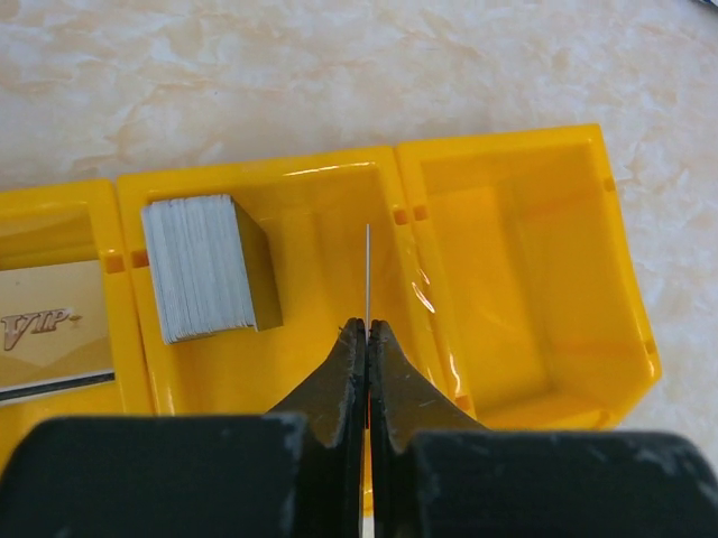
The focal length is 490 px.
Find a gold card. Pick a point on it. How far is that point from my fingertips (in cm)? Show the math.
Where the fingertips would meet: at (369, 332), depth ≈ 14.9 cm
Gold card: at (6, 325), depth ≈ 22.4 cm
Forward = object depth - fingertip depth = 22.4 - 14.9 = 7.5 cm
Right of the fingertips ≈ -17.0 cm
Down from the fingertips ≈ 0.7 cm
Distance = √(forward² + right² + down²) = √(7.5² + (-17.0)² + 0.7²) = 18.6 cm
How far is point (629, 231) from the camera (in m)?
0.352
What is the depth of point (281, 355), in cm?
27.3
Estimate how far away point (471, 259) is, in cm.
31.1
